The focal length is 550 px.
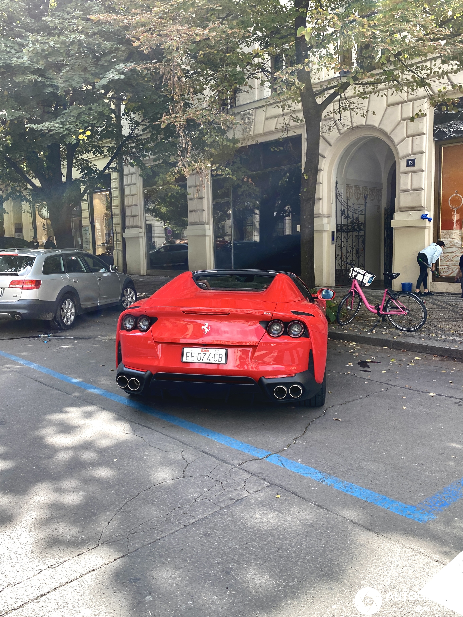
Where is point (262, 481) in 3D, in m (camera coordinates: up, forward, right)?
(-1.13, 3.62, 0.20)

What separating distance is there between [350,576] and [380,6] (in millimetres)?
8608

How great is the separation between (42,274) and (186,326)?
18.6ft

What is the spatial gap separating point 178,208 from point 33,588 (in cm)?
1954

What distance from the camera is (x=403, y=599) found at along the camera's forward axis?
2.42 meters

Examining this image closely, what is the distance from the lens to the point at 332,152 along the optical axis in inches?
639

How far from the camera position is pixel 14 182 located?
2098 cm

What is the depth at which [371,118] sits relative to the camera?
49.3 feet

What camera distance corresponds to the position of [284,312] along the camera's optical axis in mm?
4730

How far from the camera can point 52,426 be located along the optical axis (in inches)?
185

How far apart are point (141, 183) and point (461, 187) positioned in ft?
44.7

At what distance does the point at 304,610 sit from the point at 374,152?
17.0 metres

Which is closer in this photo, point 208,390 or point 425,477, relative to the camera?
point 425,477

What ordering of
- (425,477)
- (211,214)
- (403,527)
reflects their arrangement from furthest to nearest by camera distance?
(211,214) → (425,477) → (403,527)

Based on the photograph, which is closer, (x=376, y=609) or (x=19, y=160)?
(x=376, y=609)

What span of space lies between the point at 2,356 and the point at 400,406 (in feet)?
17.5

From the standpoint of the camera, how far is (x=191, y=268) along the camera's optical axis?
2109 centimetres

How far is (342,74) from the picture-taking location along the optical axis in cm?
1509

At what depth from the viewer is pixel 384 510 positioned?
323 cm

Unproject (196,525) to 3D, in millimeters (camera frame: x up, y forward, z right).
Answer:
(-1194, 3055, -194)

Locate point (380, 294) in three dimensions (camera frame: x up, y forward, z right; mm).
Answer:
(262, 10297, 2772)

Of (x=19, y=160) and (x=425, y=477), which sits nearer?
(x=425, y=477)

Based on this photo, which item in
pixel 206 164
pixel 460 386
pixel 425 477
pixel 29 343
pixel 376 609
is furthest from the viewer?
pixel 206 164
